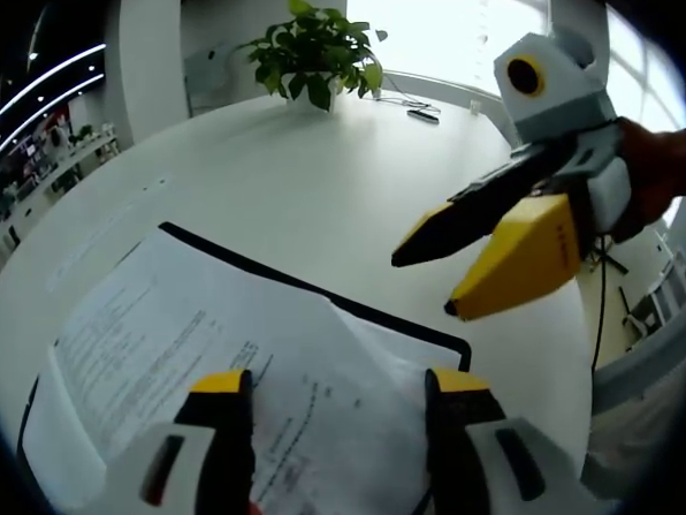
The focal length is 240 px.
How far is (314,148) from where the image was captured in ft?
1.235

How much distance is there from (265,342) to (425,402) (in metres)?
0.095

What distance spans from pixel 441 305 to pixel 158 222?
305mm

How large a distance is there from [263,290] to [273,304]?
1.5 centimetres

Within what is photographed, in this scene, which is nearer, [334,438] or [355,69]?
[334,438]

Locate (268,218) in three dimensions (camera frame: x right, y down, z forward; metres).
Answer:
(-0.073, -0.039, 0.229)

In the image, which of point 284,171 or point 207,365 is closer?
point 207,365

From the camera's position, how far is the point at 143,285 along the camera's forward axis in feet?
0.500

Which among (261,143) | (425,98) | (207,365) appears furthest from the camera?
(425,98)

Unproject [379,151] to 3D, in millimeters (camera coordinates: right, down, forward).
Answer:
(61, -177, 375)

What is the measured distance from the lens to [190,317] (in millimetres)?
138

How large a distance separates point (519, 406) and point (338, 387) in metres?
0.124

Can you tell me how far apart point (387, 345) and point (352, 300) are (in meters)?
0.044

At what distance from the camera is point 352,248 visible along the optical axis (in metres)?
0.203

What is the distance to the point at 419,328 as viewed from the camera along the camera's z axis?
5.89 inches

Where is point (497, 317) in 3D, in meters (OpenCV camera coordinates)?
(0.121, 0.046, 0.157)

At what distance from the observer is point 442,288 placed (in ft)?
0.580

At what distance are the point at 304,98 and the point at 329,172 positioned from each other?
367 mm

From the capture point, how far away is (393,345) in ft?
0.432

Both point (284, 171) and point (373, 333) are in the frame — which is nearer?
point (373, 333)

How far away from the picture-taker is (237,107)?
789 mm

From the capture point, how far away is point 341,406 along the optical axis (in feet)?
0.346

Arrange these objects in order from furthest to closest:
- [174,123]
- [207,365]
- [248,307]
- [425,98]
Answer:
[174,123] > [425,98] > [248,307] > [207,365]
